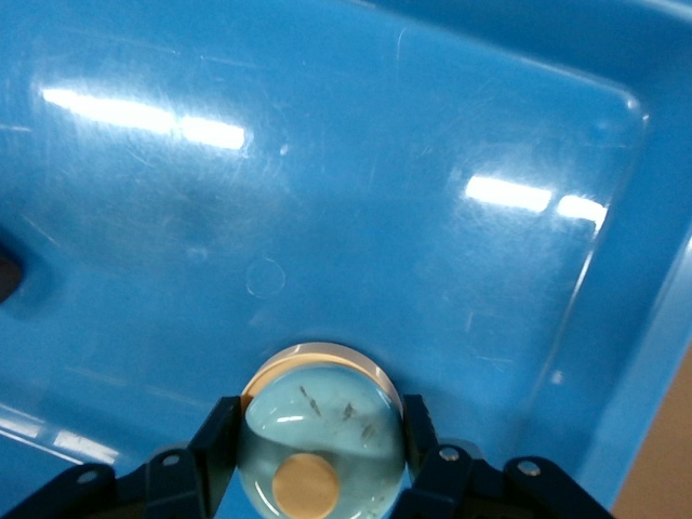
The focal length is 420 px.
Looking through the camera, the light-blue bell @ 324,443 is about 12.8 cm away.
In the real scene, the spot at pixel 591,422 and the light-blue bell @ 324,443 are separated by 8.6 cm, point to point.
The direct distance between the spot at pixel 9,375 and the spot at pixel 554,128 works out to 24.7 cm.
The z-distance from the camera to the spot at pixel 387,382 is 15.5 cm.
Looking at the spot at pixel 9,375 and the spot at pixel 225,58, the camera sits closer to the spot at pixel 225,58.
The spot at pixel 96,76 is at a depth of 16.3 cm.
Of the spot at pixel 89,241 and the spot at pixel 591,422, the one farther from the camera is the spot at pixel 89,241.
